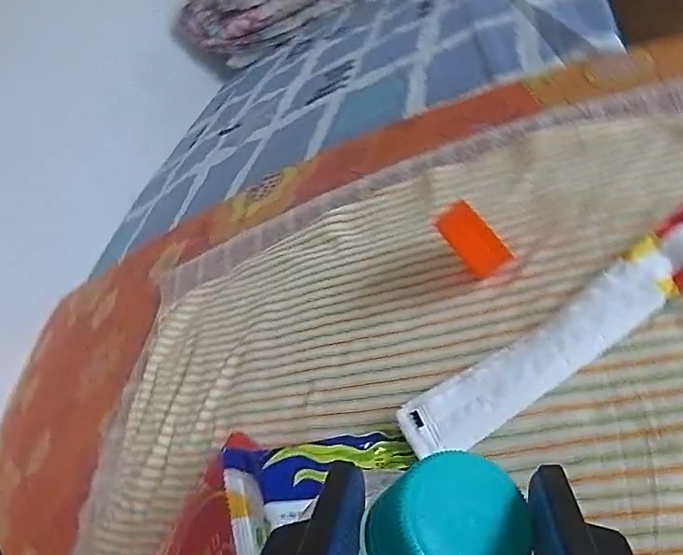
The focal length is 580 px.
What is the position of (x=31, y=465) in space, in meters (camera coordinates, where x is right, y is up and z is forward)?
(-0.406, -0.224, 0.628)

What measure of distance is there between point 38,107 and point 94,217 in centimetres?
27.0

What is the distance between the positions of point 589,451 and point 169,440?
31.9cm

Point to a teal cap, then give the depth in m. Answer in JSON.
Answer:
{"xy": [448, 533], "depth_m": 0.100}

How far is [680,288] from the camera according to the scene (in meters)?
0.245

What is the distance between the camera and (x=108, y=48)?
4.012 feet

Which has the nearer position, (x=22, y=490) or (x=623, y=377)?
(x=623, y=377)

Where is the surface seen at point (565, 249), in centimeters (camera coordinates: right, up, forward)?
(12.7, 1.7, 31.0)

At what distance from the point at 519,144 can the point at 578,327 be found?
184 mm

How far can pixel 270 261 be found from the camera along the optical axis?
49.6 centimetres

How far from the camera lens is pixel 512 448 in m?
0.251

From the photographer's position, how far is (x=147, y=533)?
1.215 feet

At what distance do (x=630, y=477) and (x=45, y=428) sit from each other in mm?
698

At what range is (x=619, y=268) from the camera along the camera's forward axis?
26.6 cm

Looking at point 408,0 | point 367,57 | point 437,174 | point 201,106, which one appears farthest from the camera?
point 201,106

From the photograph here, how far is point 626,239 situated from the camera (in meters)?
0.287

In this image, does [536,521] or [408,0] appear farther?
[408,0]

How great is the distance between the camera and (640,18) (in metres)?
1.091
